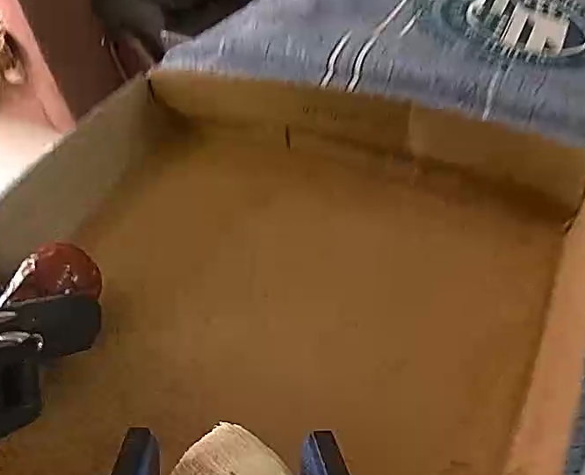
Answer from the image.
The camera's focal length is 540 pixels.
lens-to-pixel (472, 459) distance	14 centimetres.
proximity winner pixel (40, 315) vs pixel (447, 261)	Pixel (40, 315).
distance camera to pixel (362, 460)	14 centimetres.
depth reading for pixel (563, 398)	12 centimetres.
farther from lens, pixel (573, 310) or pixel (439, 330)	Pixel (439, 330).
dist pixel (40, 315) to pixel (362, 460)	10 centimetres.
